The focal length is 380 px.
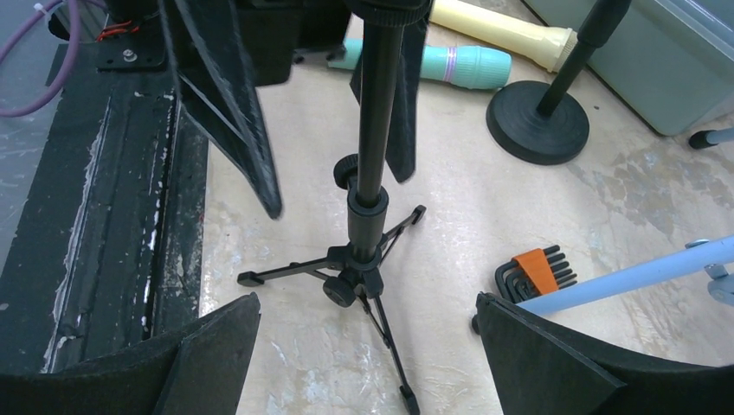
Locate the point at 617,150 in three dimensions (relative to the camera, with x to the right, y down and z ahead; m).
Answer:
(0.266, -0.068, 0.406)

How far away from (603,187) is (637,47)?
0.155 metres

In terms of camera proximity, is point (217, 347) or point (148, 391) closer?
point (148, 391)

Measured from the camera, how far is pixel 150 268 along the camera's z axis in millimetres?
310

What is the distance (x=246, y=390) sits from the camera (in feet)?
0.901

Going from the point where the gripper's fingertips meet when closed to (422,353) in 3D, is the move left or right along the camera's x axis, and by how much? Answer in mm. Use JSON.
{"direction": "right", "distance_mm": 41}

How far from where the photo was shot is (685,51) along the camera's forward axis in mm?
354

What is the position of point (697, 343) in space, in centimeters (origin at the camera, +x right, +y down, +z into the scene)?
(27.1, 11.0, 31.1)

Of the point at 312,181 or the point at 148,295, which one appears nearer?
the point at 148,295

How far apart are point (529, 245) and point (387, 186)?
143 millimetres

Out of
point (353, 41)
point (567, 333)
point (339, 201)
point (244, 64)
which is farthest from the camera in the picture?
point (353, 41)

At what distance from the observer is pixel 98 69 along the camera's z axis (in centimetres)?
40.3

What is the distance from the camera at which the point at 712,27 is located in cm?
33.1

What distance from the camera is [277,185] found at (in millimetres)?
167

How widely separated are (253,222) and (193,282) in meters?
0.070

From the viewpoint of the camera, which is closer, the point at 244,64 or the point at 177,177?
the point at 244,64

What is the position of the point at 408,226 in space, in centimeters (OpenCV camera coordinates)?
(3.2, 1.3, 34.6)

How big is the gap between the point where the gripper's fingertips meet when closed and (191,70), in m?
0.131

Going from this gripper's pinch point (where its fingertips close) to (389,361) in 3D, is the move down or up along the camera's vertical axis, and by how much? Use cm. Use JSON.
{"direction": "down", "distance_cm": 8.0}

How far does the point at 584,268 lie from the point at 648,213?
10.3cm

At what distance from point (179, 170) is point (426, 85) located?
0.280 metres

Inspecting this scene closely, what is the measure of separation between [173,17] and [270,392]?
0.806 feet

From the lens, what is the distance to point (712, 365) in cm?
30.4

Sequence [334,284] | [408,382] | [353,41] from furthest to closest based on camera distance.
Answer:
[353,41]
[408,382]
[334,284]

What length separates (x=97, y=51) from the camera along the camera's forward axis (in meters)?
0.415

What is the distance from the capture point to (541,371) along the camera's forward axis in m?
0.092

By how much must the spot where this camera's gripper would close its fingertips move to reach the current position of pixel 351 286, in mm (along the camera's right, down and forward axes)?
(-11, 9, 83)
